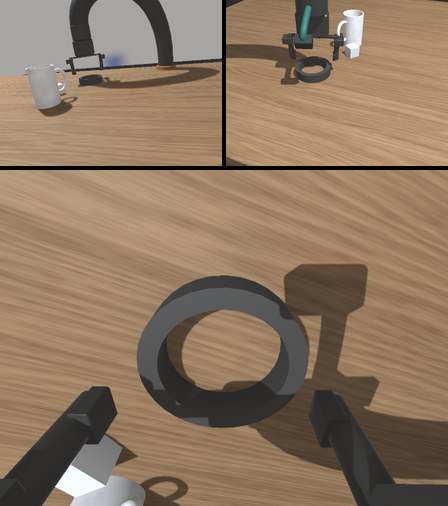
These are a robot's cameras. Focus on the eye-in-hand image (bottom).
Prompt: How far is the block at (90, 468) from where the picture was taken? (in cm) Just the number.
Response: 16.9

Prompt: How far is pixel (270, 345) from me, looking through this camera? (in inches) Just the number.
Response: 5.9

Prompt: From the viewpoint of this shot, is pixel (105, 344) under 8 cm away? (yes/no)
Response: no

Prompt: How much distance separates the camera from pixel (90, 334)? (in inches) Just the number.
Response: 5.8

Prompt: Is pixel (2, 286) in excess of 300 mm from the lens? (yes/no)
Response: no

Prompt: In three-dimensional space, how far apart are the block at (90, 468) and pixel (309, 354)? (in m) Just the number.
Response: 0.182

